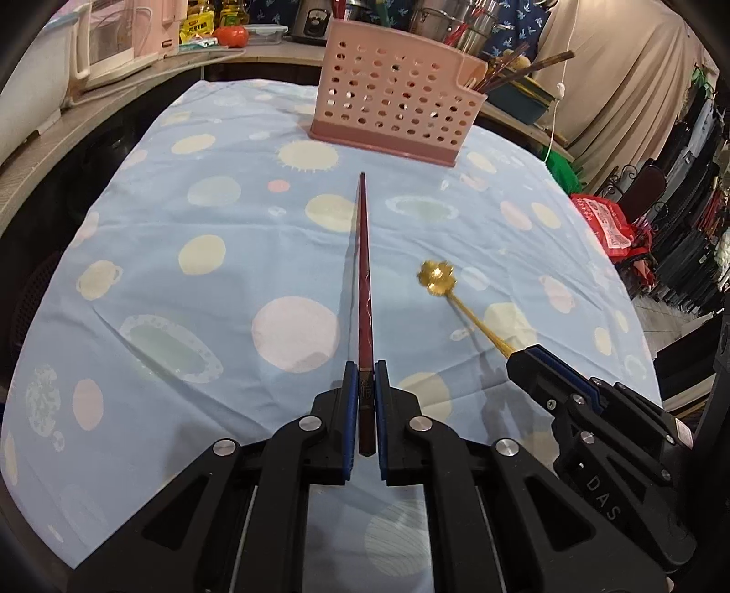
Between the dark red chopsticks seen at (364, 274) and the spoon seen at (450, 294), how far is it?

65 mm

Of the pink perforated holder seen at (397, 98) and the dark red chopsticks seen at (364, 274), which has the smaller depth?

The dark red chopsticks

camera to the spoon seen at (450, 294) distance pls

193 mm

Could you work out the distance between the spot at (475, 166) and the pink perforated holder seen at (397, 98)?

157 mm

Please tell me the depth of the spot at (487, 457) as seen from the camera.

67 mm

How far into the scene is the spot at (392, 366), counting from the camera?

154 mm

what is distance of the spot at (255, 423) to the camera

119 mm

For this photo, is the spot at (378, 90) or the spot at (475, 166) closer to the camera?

The spot at (378, 90)

